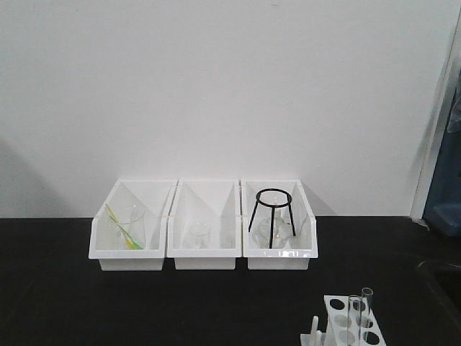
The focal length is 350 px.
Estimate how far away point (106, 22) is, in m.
0.765
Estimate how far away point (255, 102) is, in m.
0.834
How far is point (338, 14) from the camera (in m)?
0.765
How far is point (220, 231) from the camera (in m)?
0.891
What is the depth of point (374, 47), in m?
0.789
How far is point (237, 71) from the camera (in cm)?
80.7
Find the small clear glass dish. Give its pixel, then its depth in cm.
(198, 236), 85.4 cm
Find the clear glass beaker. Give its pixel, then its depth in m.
(129, 216), 0.928 m
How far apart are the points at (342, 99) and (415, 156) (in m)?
0.250
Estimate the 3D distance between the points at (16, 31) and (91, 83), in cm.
17.8
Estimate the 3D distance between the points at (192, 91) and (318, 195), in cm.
42.2
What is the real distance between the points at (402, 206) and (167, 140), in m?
0.647
